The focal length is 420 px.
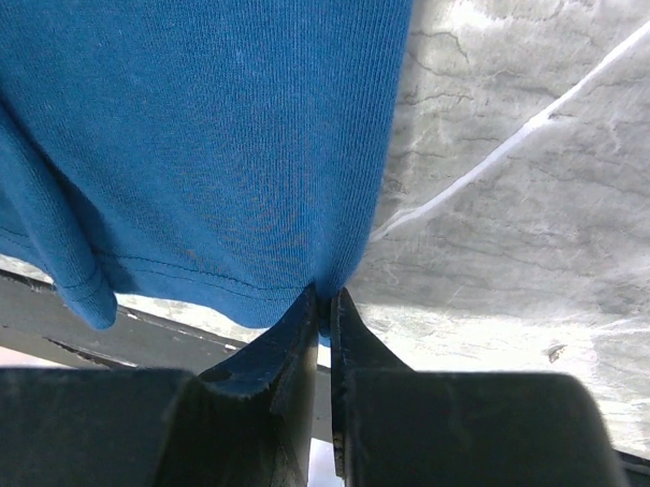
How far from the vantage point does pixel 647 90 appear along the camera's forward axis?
0.072 meters

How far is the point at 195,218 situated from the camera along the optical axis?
12.8 centimetres

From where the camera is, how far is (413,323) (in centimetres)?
15.4

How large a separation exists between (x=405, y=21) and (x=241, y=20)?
0.101 feet

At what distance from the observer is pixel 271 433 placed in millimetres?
70

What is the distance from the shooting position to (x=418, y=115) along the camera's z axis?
8.8 centimetres

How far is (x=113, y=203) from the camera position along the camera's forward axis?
13.2 cm

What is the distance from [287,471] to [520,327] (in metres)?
0.091

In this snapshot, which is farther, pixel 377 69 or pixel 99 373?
pixel 377 69

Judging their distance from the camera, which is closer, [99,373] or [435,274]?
[99,373]

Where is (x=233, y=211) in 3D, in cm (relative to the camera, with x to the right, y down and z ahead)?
(-2.6, -0.9, 12.1)

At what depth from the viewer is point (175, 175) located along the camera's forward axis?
4.59 inches

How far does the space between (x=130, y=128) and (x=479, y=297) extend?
11.1 cm

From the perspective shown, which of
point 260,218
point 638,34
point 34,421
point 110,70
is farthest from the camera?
point 260,218

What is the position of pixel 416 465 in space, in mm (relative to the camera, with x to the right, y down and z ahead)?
(6, 16, 29)

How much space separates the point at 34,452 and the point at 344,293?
4.16 inches

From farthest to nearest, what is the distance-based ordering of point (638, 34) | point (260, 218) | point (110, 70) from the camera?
point (260, 218) > point (110, 70) > point (638, 34)

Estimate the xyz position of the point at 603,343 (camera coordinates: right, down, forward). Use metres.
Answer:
(0.091, 0.033, 0.133)

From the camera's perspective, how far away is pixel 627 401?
0.518ft

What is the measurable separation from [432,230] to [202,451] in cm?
8.4

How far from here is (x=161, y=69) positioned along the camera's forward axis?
0.303ft

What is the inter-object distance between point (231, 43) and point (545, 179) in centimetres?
7.3

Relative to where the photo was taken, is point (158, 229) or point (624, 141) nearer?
point (624, 141)
